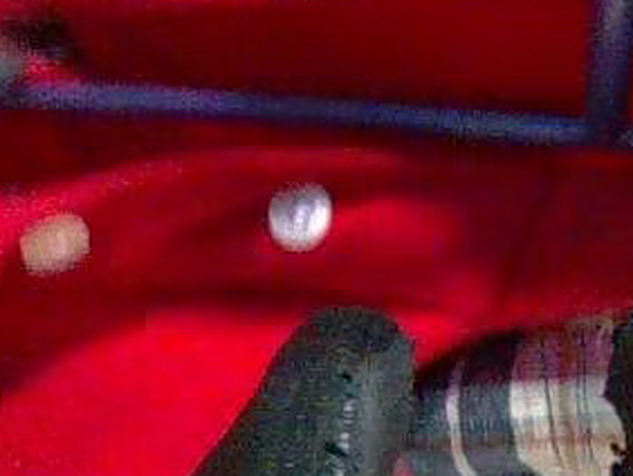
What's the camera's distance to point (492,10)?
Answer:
5.5 inches
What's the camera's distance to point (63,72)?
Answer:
6.7 inches
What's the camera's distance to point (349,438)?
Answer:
2.8 inches
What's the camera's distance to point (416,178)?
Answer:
5.9 inches
